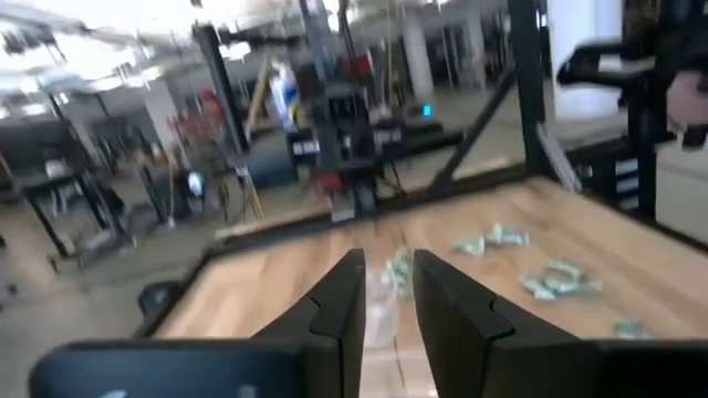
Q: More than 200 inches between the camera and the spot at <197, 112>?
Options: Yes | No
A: No
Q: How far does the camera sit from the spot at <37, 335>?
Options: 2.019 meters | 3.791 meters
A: 2.019 meters
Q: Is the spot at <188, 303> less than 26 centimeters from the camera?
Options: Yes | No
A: No
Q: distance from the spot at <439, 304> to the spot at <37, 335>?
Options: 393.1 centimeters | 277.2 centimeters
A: 277.2 centimeters
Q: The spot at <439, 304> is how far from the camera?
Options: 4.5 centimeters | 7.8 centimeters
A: 7.8 centimeters
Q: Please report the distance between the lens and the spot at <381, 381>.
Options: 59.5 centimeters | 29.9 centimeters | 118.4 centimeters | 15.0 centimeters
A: 29.9 centimeters
